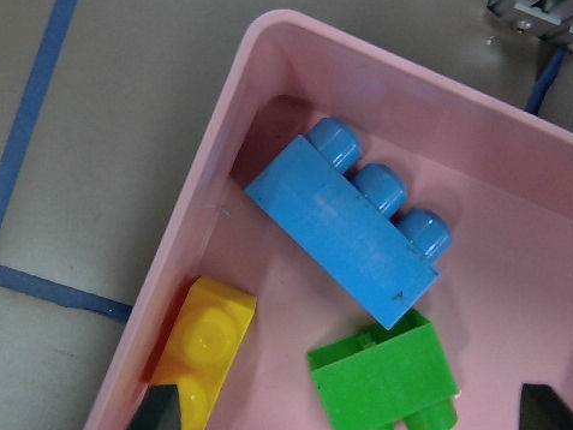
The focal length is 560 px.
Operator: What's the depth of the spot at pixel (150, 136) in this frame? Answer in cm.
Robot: 28.5 cm
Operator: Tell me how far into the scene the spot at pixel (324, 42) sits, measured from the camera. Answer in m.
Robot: 0.189 m
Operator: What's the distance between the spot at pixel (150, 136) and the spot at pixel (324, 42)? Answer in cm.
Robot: 12.8 cm
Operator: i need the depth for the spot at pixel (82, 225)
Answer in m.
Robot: 0.286 m
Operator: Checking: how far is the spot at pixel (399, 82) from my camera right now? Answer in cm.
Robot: 20.0 cm
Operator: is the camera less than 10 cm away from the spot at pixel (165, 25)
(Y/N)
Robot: N
